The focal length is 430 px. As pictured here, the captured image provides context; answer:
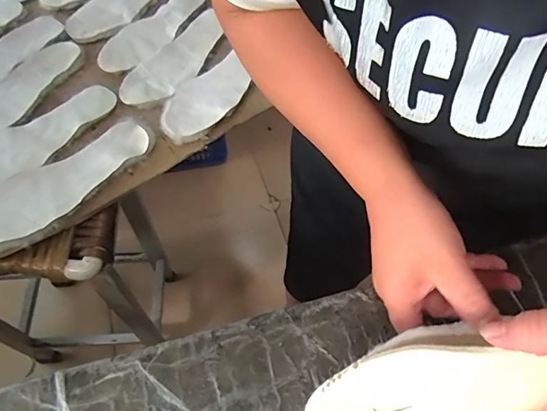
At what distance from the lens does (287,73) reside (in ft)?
1.10

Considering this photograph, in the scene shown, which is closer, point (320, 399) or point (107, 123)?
point (320, 399)

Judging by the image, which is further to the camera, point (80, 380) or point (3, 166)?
point (3, 166)

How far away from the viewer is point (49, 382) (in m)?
0.31

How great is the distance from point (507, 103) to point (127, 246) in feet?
3.06

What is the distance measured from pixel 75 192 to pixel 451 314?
485mm

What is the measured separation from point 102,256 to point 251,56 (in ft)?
1.21

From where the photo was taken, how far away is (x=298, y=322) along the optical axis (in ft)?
1.12

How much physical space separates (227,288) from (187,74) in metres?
0.62

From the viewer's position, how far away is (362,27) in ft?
0.85

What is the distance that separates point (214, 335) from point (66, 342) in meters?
0.77

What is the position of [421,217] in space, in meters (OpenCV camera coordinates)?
(0.099, 0.008, 0.289)

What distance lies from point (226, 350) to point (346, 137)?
0.18 meters

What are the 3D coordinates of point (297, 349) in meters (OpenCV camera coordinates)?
(0.018, 0.111, 0.333)

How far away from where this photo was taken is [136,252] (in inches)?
41.23

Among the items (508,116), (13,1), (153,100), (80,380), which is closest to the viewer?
(508,116)

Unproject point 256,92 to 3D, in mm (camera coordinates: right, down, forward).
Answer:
(-28, -183, 704)

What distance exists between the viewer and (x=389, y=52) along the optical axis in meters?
0.25

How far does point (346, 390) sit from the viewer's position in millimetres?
280

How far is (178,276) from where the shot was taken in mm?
1194

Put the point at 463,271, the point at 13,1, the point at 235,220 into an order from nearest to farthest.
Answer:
the point at 463,271 → the point at 13,1 → the point at 235,220

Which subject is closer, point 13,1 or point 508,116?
point 508,116

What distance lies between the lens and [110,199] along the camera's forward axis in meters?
0.61
